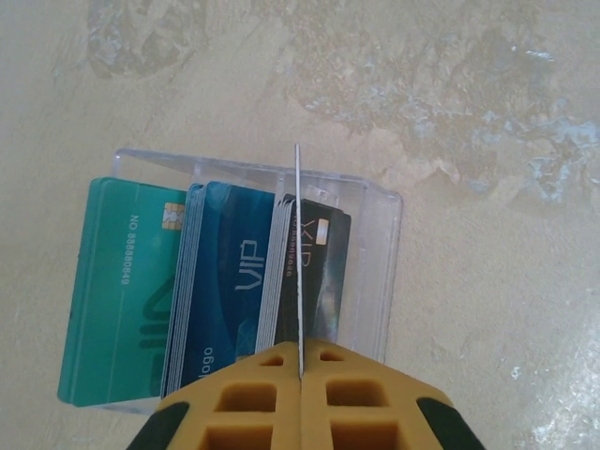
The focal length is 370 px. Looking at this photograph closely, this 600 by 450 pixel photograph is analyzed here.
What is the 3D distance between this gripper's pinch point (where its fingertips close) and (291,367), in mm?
19

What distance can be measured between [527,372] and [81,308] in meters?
0.20

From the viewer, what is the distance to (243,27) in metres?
0.21

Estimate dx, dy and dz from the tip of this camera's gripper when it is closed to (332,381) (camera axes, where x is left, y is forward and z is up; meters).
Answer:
(-0.006, -0.023, 0.004)

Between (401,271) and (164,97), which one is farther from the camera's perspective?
(164,97)

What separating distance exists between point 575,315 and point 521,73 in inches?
4.63

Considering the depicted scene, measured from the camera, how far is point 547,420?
0.17 meters

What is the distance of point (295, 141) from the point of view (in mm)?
198

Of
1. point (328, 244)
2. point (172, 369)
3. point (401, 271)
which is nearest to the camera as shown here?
point (172, 369)

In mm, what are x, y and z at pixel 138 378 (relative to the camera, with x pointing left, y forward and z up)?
(62, 142, -61)

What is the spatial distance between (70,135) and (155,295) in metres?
0.14

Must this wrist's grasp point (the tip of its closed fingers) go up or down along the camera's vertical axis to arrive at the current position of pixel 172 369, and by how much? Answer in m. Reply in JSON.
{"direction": "down", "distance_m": 0.021}

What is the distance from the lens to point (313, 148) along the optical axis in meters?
0.20

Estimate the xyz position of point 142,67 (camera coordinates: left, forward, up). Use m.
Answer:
(0.093, 0.219, 0.094)

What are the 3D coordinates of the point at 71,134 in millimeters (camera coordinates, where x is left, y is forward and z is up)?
(141, 226, 55)

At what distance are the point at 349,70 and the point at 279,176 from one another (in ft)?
0.22

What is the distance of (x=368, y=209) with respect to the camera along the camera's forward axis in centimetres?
18.5

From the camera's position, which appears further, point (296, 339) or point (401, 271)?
point (401, 271)

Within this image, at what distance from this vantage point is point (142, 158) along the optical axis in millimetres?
215

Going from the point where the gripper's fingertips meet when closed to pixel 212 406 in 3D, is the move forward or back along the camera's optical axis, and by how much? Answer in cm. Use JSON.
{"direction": "back", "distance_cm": 3.0}

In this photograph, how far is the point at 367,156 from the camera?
0.19 m

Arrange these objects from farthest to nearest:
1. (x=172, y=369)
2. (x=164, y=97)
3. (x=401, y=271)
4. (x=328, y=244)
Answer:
(x=164, y=97)
(x=401, y=271)
(x=328, y=244)
(x=172, y=369)

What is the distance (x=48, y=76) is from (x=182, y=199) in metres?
0.16

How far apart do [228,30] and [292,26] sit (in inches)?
1.49

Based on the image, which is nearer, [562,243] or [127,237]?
[127,237]

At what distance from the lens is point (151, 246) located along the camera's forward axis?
0.475ft

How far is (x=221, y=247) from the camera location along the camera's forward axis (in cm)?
14.3
